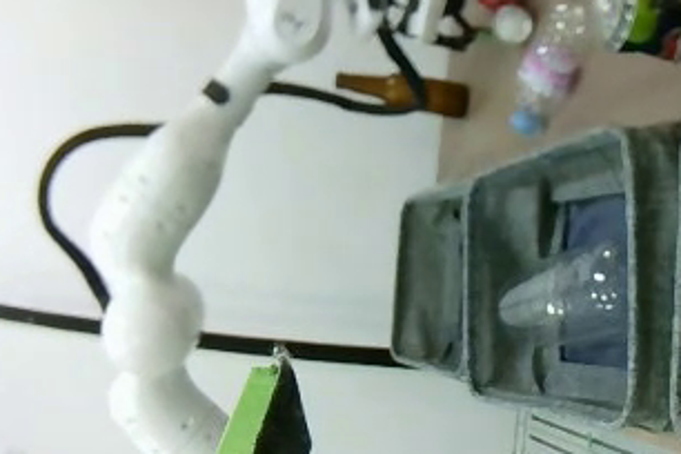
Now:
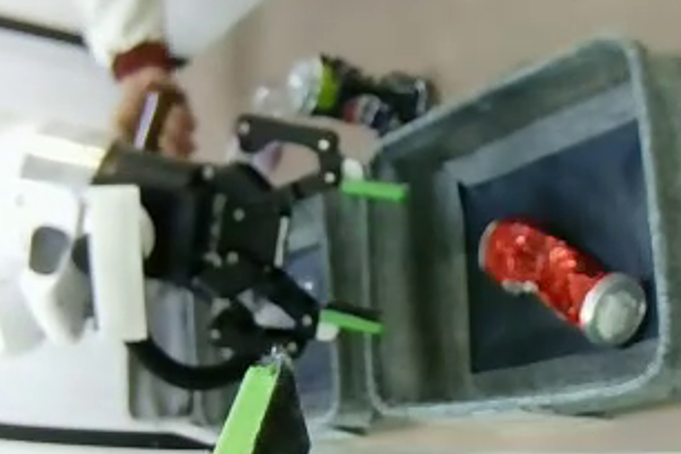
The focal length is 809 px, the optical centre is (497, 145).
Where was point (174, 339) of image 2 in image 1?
[448, 269]
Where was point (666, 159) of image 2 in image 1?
out of view
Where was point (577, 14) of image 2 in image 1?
out of view
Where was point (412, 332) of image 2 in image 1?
out of view
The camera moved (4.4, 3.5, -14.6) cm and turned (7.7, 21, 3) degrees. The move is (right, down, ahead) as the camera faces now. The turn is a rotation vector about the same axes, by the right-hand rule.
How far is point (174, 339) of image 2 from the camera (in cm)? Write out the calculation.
Same point in image 1: (448, 269)
Lens distortion: too large to triangulate
Estimated depth ≈ 111.4 cm
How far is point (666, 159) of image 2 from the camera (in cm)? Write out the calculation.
Same point in image 1: out of view, so can't triangulate
Estimated depth ≈ 47.3 cm
